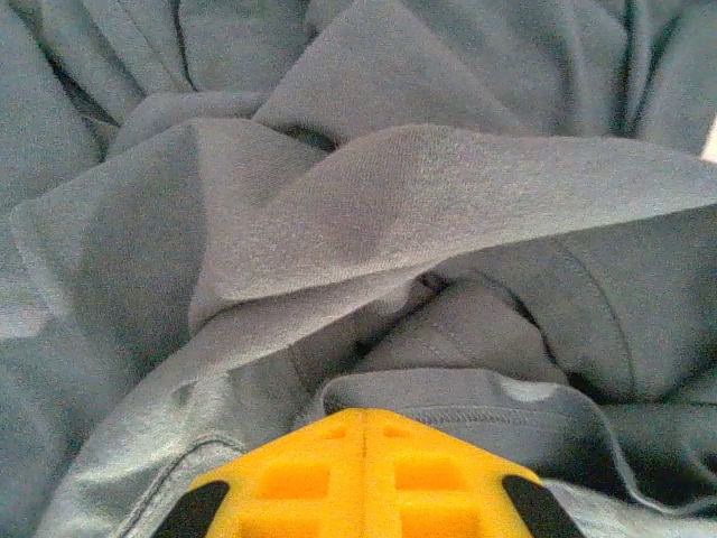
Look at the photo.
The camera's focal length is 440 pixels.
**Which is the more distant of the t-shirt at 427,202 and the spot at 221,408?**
The spot at 221,408.

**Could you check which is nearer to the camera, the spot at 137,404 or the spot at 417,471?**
The spot at 417,471.

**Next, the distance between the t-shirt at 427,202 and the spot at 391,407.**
0.071 m.

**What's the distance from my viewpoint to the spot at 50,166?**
0.131 m.

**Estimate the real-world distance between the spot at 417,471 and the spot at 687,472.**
0.120 m.

